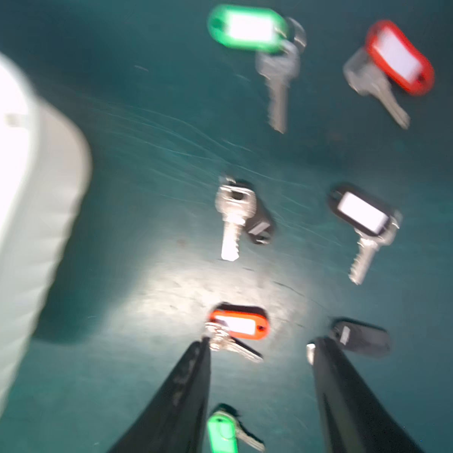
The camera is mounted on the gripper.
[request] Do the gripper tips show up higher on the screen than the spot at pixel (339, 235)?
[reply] No.
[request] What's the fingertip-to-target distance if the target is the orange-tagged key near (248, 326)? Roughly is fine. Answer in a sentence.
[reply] The distance separating the orange-tagged key near (248, 326) from the fingertips is 11 centimetres.
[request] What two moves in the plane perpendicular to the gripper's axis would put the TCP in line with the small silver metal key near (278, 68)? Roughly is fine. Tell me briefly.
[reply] Move 1 centimetre to the right and 10 centimetres up.
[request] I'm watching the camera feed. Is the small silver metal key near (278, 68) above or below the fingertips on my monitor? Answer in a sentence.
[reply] The small silver metal key near (278, 68) appears above the fingertips in the 2D image.
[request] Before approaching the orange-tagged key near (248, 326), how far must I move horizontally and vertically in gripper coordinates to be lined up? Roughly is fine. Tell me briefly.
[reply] Go 1 centimetre left and 7 centimetres down.
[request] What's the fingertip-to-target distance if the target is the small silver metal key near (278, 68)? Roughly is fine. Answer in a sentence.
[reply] The distance separating the small silver metal key near (278, 68) from the fingertips is 17 centimetres.
